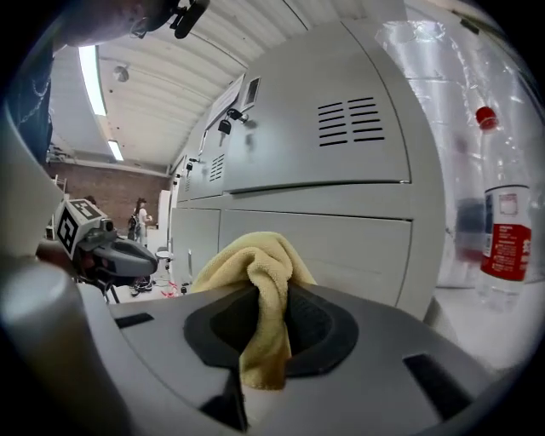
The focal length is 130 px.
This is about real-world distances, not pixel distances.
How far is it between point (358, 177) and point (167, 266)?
0.862 meters

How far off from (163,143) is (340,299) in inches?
154.71

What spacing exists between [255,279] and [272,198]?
10.7 centimetres

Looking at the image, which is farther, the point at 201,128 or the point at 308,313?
the point at 201,128

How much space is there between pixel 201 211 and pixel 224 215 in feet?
0.456

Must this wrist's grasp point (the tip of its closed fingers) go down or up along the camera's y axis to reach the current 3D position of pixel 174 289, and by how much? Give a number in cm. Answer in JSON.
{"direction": "down", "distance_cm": 77.3}

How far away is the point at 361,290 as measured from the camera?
9.6cm

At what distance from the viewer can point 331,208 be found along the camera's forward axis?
0.397ft

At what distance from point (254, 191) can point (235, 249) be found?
114 millimetres

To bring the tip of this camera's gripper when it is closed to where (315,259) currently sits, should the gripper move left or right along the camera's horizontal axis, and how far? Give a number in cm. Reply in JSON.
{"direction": "right", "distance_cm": 5.1}

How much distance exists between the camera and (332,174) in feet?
0.392

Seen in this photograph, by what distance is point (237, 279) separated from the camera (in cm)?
9.5

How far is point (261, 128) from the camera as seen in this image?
7.23 inches

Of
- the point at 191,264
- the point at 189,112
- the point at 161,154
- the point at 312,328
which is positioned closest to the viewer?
the point at 312,328

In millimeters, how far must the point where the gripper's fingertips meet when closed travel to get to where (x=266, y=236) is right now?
36

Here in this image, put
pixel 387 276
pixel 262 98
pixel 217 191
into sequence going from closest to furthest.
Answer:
pixel 387 276 → pixel 262 98 → pixel 217 191

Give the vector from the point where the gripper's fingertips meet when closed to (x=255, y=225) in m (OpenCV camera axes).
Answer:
(-0.019, -0.041, 0.082)

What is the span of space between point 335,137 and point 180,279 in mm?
763

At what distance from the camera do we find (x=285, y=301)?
0.302ft

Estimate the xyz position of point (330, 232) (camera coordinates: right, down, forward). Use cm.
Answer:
(5.6, 1.5, 12.0)

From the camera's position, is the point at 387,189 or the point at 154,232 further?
the point at 154,232

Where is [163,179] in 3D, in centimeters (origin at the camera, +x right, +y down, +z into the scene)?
(-393.8, -134.6, 366.5)

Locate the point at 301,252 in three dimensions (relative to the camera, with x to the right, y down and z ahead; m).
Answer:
(0.031, 0.040, 0.140)

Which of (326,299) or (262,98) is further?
(262,98)

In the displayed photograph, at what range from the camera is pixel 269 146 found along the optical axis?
171 millimetres

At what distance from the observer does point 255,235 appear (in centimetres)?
11.3

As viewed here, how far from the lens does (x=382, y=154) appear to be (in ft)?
0.295
